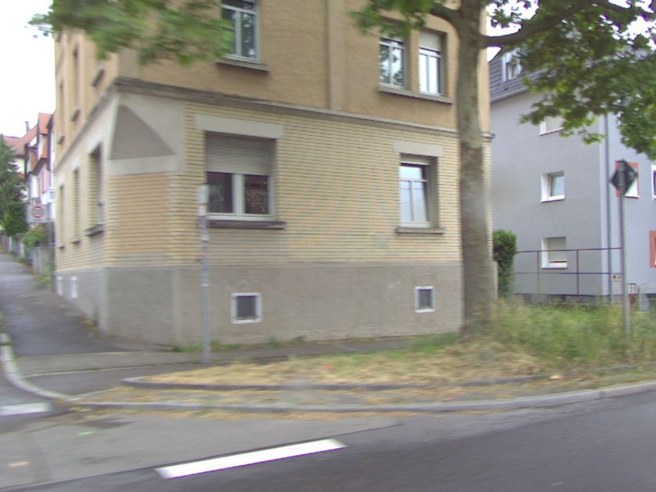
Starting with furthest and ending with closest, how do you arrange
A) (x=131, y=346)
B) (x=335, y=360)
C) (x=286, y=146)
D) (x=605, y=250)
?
(x=605, y=250), (x=286, y=146), (x=131, y=346), (x=335, y=360)

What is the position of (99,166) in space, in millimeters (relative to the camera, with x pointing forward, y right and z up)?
(12042, -4871, 1616)

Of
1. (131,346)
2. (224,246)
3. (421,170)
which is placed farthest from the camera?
(421,170)

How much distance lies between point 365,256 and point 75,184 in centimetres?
845

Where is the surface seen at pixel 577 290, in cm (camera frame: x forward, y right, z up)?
(2403, 1036, -180)

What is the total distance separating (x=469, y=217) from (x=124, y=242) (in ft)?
22.6

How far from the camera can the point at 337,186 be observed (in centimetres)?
1336

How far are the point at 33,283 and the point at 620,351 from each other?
19.1m

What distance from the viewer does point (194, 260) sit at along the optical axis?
11.4m

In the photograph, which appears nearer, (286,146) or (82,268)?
(286,146)

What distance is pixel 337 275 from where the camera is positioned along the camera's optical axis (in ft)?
43.3

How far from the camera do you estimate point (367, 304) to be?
13639 millimetres

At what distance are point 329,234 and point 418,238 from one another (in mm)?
2685

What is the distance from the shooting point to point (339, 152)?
13396 millimetres

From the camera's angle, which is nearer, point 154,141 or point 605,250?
point 154,141

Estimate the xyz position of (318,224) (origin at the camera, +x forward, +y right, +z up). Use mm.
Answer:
(13081, -240, 471)

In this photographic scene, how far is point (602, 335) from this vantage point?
8580mm

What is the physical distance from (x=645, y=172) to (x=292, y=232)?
19.5 meters

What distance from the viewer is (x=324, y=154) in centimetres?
1322

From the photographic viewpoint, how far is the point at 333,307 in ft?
43.2

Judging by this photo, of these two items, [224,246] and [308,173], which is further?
[308,173]

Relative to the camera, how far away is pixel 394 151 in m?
14.3

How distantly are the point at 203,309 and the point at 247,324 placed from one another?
1042 millimetres
